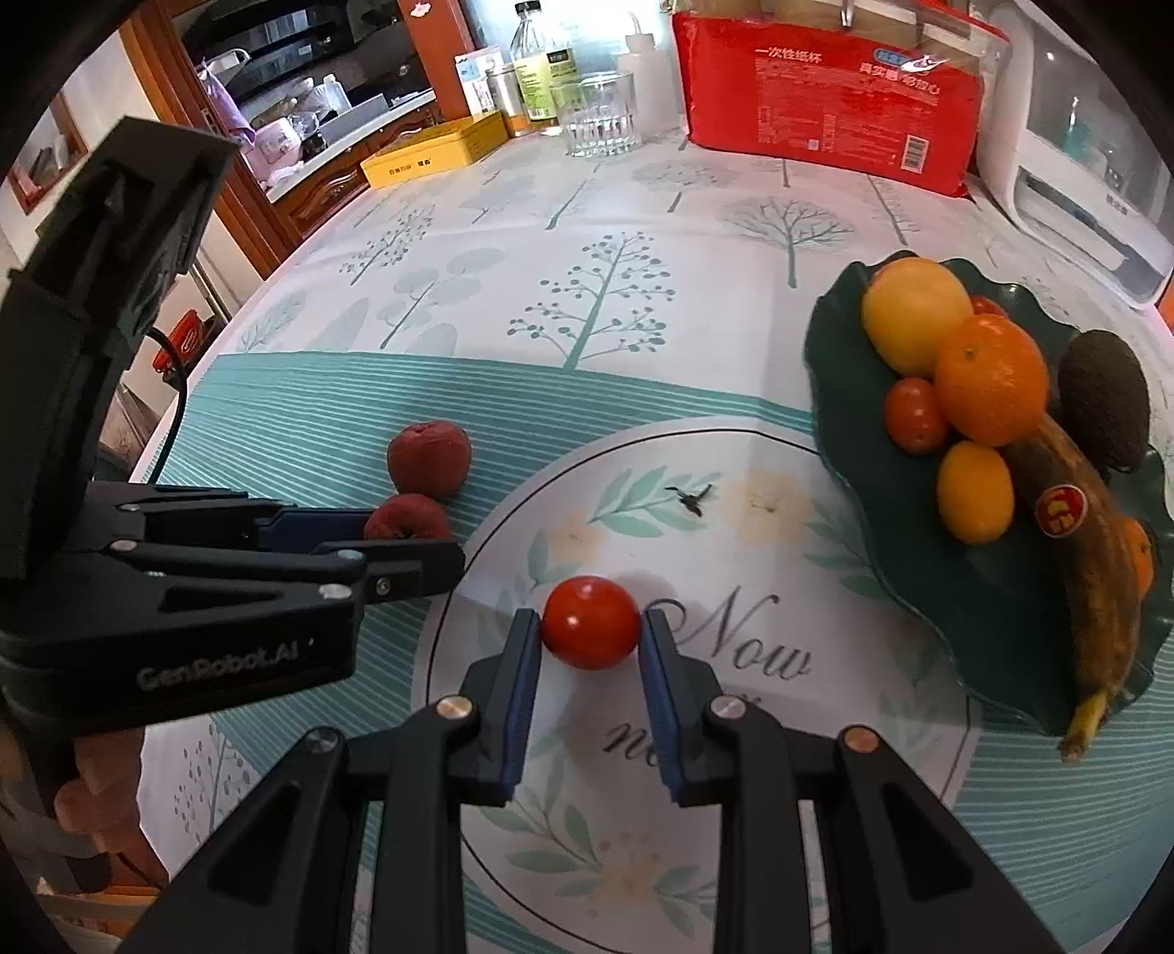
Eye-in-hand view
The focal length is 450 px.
Of the two, the small red tomato and the yellow box, which one is farther back?
Answer: Of the small red tomato and the yellow box, the one sitting further away is the yellow box.
Determine the physical width of the small red tomato.
Answer: In reality, the small red tomato is 2.6 centimeters wide.
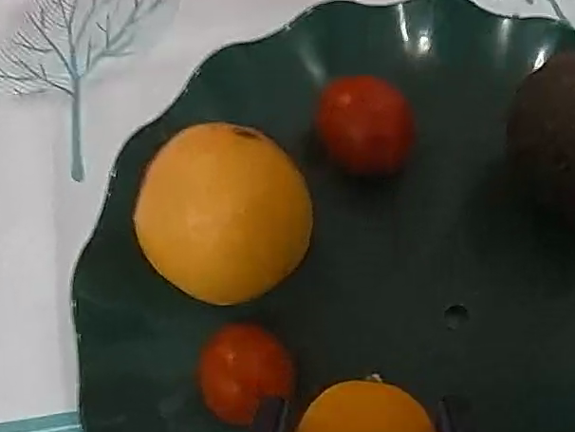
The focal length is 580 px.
Of the two, the red tomato and the large yellow orange, which one is farther back?
Answer: Of the red tomato and the large yellow orange, the one sitting further away is the red tomato.
Determine the physical width of the red tomato.
Answer: In reality, the red tomato is 3.3 centimeters wide.
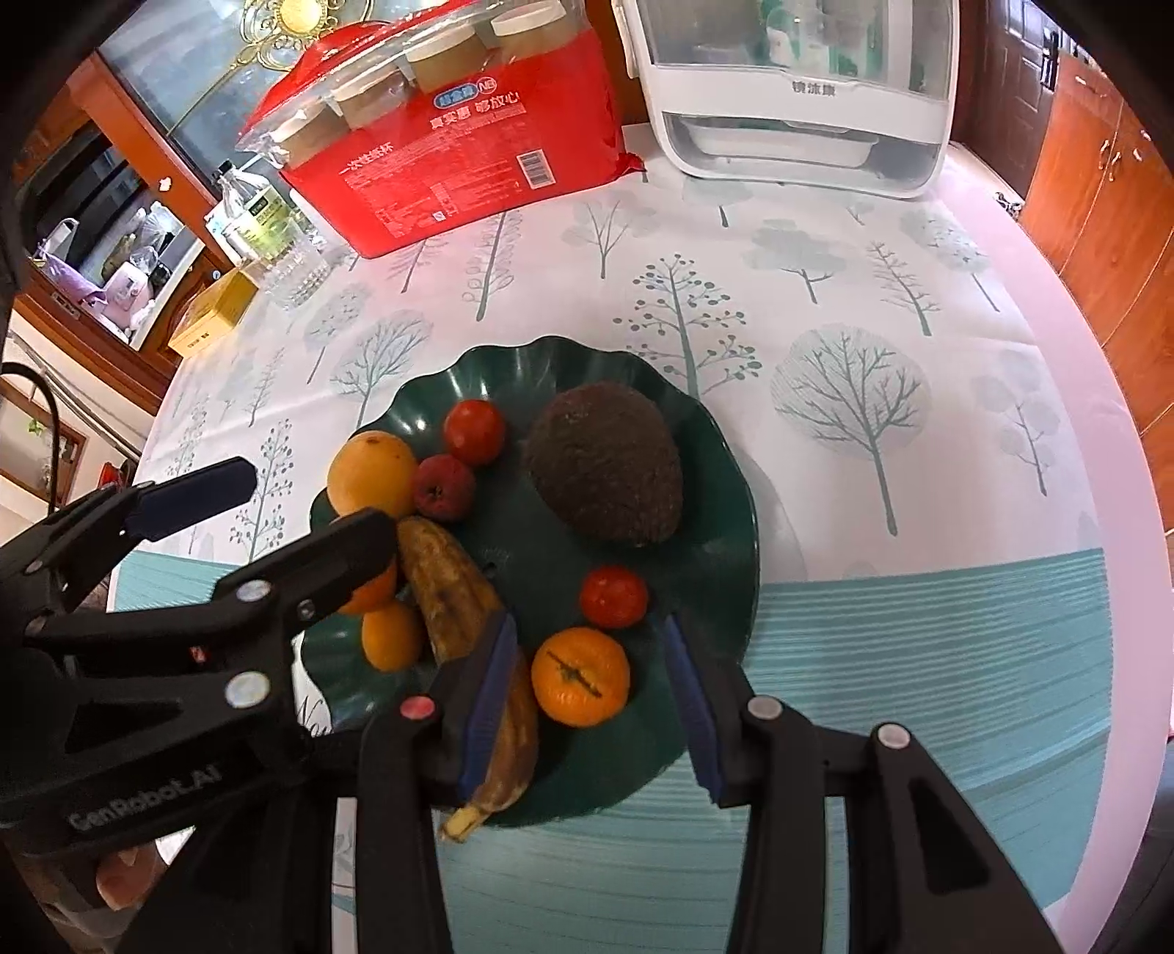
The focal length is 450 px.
Of the two, the spotted banana and the mandarin, which one is farther back?
Answer: Of the spotted banana and the mandarin, the one sitting further away is the spotted banana.
Determine the physical width of the brown avocado.
Answer: In reality, the brown avocado is 5.8 centimeters wide.
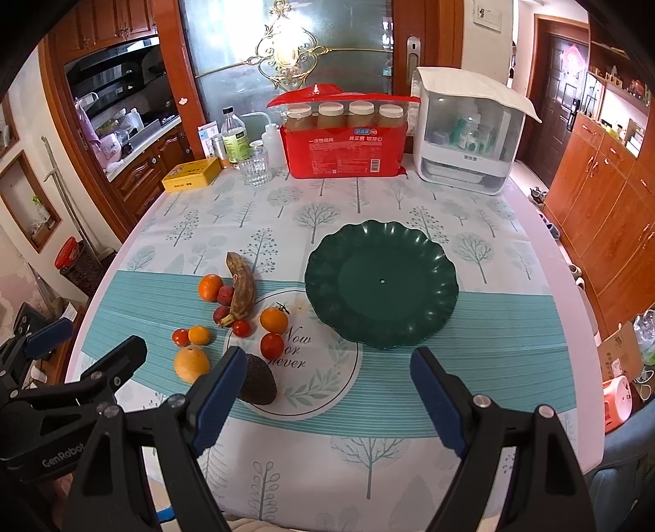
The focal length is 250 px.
Determine the physical width of the green plate.
Answer: In reality, the green plate is 24.2 centimeters wide.
